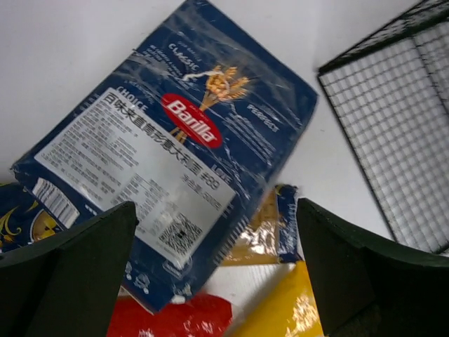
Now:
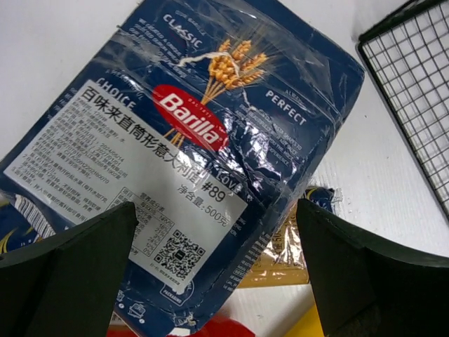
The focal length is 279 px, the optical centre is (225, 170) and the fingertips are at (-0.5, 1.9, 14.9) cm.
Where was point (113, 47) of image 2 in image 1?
[130, 64]
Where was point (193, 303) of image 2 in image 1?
[189, 276]
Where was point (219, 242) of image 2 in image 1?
[214, 224]
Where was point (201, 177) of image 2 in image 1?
[200, 168]
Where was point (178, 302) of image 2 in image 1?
[178, 275]
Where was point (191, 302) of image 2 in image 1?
[188, 276]
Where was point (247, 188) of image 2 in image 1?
[235, 179]
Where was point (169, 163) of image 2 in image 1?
[174, 156]
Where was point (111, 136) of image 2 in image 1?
[126, 132]
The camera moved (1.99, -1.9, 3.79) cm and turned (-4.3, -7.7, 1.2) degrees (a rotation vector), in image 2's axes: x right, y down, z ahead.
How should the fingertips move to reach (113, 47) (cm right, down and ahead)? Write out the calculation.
Same point in image 1: (130, 64)
Lens distortion: small
With the camera's turn undone = (130, 64) rotated by (4.3, 7.7, -1.2) degrees = (166, 45)
Shift in x = 166 - 113 = 53 px
Pixels from centre = 166 - 225 = -59 px
Depth = (focal length · move right - pixels from centre · move ahead) / shift = (279 · 1.99 - (-59) · 3.79) / 53 = (555.21 - (-223.61)) / 53 = 778.82 / 53 = 14.7 cm
Right of the camera ≈ -6.0 cm
Down from the camera ≈ -6.6 cm
Offset = (right, down, depth) - fingertips = (-6.0, -6.6, 14.7) - (-0.5, 1.9, 14.9) = (-5.5, -8.5, -0.2) cm
Between the fingers? no
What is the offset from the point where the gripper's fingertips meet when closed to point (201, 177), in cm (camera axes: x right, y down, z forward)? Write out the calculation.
Same point in image 1: (200, 168)
Lens distortion: small
With the camera's turn undone = (200, 168) rotated by (4.3, 7.7, -1.2) degrees = (237, 147)
Shift in x = 237 - 201 = 36 px
Pixels from centre = 237 - 225 = 12 px
Depth = (focal length · move right - pixels from centre · move ahead) / shift = (279 · 1.99 - 12 · 3.79) / 36 = (555.21 - 45.48) / 36 = 509.73 / 36 = 14.2 cm
Right of the camera = (x - centre x) · depth / focal length = (201 - 225) · 14.2 / 279 = -1.2 cm
Down from the camera = (y - centre y) · depth / focal length = (177 - 170) · 14.2 / 279 = 0.4 cm
Offset = (right, down, depth) - fingertips = (-1.2, 0.4, 14.2) - (-0.5, 1.9, 14.9) = (-0.7, -1.5, -0.7) cm
Between the fingers? maybe
